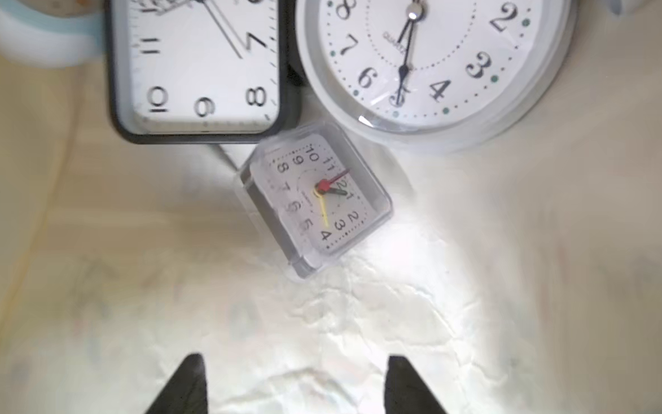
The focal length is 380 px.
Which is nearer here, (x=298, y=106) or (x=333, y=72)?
(x=333, y=72)

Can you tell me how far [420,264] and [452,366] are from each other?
0.053 metres

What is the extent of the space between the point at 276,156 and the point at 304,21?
6.5cm

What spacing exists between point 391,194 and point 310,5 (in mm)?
106

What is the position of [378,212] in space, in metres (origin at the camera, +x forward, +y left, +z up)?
(0.209, -0.025, -0.002)

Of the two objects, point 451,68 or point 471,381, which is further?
point 471,381

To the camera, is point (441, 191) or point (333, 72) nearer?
point (333, 72)

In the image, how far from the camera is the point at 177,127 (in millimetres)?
198

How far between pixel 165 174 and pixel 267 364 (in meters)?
0.132

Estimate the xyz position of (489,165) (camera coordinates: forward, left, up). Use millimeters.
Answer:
(210, -83, 22)

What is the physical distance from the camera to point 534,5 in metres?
0.141

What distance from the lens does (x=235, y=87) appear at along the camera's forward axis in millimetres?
190

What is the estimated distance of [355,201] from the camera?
0.207 m

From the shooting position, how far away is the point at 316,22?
0.548 ft

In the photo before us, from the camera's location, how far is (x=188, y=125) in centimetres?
19.7

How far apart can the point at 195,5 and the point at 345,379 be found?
0.690ft

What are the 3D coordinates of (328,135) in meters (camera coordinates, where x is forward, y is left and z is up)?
(0.206, 0.002, 0.038)

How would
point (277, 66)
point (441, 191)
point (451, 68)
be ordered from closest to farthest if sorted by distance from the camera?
point (451, 68), point (277, 66), point (441, 191)

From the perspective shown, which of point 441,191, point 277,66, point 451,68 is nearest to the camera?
point 451,68

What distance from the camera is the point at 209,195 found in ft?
0.794

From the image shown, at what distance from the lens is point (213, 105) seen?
0.635ft

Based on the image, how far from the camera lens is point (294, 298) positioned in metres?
0.236

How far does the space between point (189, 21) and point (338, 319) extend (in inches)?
7.03
